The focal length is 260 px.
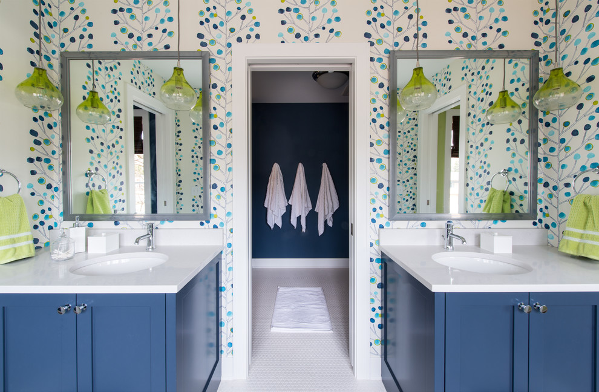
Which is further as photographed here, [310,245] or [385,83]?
[310,245]

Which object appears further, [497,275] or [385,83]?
[385,83]

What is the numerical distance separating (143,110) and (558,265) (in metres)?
2.39

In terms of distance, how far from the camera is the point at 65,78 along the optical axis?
5.22ft

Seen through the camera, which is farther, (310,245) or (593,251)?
(310,245)

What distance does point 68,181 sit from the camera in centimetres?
160

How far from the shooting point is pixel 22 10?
1447mm

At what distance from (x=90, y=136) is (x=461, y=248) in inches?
92.6

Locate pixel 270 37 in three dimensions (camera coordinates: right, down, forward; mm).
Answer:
(-181, -974, 1601)

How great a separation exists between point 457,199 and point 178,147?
177 centimetres

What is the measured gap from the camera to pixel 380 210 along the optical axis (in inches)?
64.6

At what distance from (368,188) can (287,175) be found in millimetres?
2249

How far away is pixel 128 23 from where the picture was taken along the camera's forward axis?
1593 millimetres

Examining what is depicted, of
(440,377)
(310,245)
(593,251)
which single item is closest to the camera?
(440,377)

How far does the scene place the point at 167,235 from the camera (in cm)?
160

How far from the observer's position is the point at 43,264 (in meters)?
1.25

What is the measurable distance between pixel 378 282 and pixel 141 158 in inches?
66.5

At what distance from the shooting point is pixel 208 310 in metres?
1.44

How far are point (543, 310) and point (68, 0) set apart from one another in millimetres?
2915

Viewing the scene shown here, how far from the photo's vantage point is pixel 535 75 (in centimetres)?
160

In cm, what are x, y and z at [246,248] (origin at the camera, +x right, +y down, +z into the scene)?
(-34, 33, 165)

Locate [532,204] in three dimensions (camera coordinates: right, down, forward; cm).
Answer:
(145, 5, 162)

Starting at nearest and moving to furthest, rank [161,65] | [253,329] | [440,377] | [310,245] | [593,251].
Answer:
[440,377] < [593,251] < [161,65] < [253,329] < [310,245]
